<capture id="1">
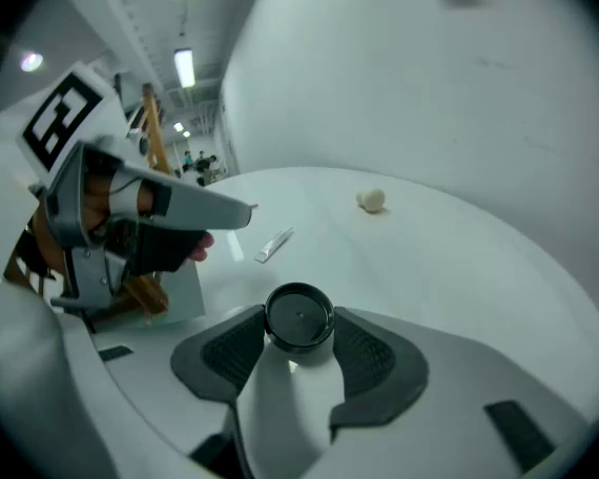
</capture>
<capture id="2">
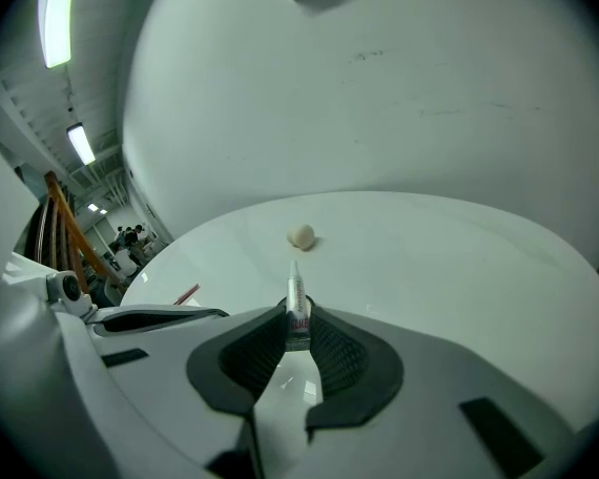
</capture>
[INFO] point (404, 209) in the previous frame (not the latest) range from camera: 252 millimetres
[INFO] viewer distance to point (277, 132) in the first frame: 965 millimetres
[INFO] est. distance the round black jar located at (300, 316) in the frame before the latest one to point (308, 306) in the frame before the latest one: 9 millimetres
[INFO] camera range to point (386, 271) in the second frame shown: 187 millimetres
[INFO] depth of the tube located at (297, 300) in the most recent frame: 118 millimetres
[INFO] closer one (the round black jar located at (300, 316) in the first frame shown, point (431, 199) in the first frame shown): the round black jar located at (300, 316) in the first frame shown
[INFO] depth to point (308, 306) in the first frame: 106 millimetres
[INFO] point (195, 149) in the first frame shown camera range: 3435 millimetres
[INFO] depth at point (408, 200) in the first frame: 283 millimetres
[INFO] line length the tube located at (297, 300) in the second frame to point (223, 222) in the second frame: 571 millimetres
